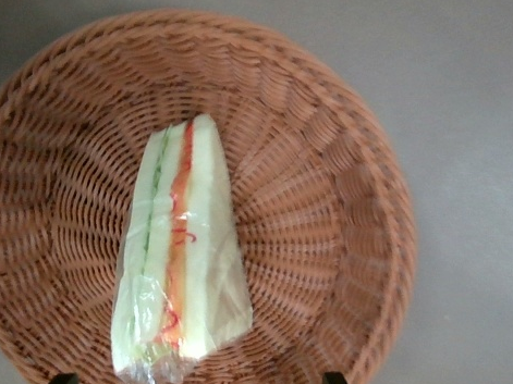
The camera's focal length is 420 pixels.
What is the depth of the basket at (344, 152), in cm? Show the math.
Actual size ≈ 27.1 cm
Opposite edges: (14, 364), (358, 98)
Size in pixels = √((358 - 14)² + (364 - 98)²) = 435 px
Depth = focal length · actual size / size in pixels = 420 · 27.1 / 435 = 26.2 cm
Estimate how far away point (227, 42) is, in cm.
24.0
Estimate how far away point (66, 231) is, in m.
0.295
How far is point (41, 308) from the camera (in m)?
0.287
